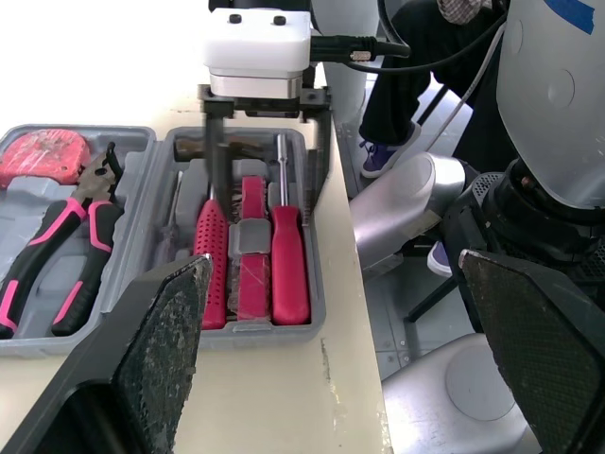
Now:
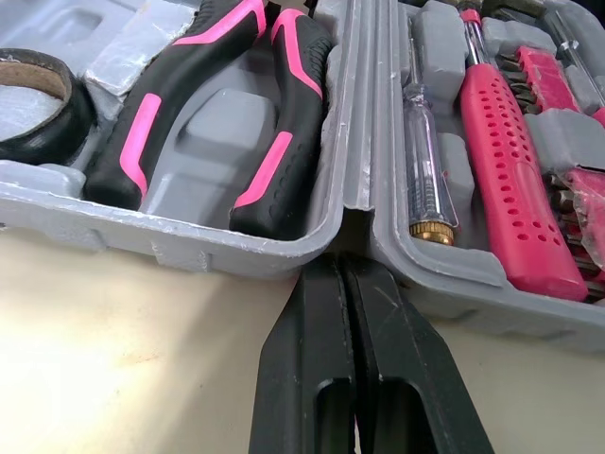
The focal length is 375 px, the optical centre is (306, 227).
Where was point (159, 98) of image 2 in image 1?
[17, 281]
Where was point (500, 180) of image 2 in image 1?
hidden
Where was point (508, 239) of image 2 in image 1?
hidden
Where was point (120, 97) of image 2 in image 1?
[1, 283]
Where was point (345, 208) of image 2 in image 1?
[101, 313]
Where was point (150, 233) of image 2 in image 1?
[10, 347]
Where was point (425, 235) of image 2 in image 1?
hidden
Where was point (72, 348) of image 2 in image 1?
out of view
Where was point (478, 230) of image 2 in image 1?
hidden
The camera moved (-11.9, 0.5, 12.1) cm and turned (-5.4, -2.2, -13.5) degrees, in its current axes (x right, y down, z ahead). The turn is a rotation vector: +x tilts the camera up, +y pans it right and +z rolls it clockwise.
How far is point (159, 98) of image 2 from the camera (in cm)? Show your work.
In image 1: (17, 281)
Lens distortion: too large to triangulate
Depth by eye ≈ 9.6 cm
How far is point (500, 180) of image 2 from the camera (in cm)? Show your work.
In image 1: hidden, so can't triangulate
Depth by eye ≈ 11.1 cm
